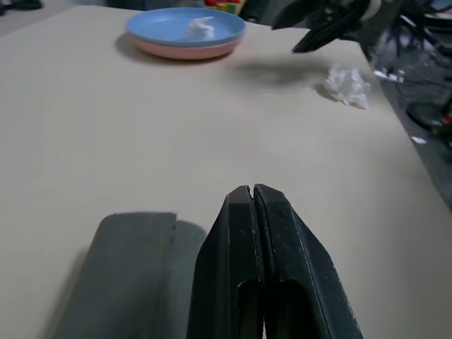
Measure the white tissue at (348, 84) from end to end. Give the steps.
Real span: about 4.6 cm
Endpoints: (344, 103), (352, 69)
Span in the image = sqrt((352 - 344)^2 + (103 - 69)^2) = 35 px
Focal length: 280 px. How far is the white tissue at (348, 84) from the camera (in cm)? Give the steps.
Depth = focal length * real span / span in the image = 280 * 4.6 / 35 = 36.8 cm
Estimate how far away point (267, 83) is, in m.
0.37
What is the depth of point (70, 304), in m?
0.13
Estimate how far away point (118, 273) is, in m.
0.14
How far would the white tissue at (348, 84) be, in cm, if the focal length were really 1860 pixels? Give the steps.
Depth = focal length * real span / span in the image = 1860 * 4.6 / 35 = 244.5 cm
